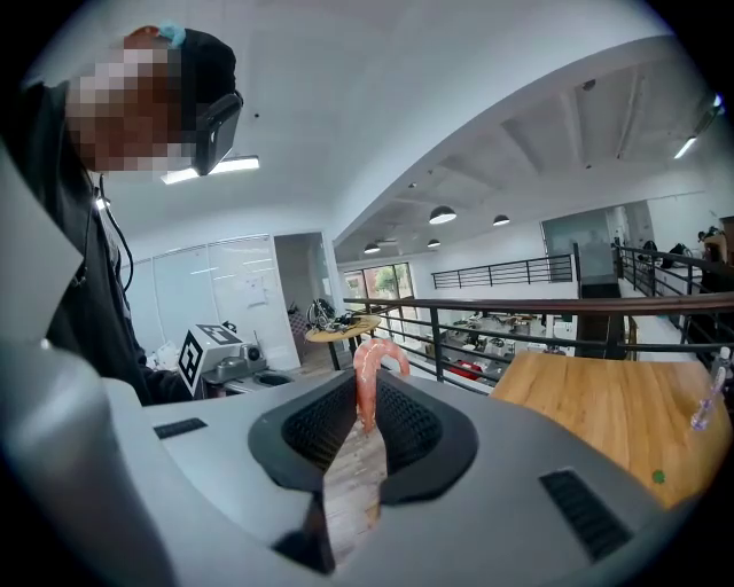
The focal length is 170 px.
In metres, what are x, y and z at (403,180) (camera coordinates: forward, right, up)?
(1.282, 0.323, 0.920)

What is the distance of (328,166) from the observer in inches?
95.08

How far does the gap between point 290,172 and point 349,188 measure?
47.01 inches

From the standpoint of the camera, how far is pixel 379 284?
6576 millimetres

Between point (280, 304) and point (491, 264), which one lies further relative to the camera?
point (491, 264)

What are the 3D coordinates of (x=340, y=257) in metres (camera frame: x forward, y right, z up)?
(5.321, -0.751, 1.063)

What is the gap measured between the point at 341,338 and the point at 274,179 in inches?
104.98

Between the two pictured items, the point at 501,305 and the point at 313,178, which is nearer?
the point at 501,305

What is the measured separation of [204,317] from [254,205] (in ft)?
5.902

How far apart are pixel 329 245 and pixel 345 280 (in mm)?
3176

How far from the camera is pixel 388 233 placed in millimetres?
5616

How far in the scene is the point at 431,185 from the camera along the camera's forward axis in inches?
140.68

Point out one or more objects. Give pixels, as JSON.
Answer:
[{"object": "pink shrimp", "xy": [371, 373]}]

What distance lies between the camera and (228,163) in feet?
3.942

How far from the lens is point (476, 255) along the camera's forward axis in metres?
5.329

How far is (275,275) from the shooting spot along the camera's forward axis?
2.446m

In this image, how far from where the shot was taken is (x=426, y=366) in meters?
1.649

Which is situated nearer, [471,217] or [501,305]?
[501,305]
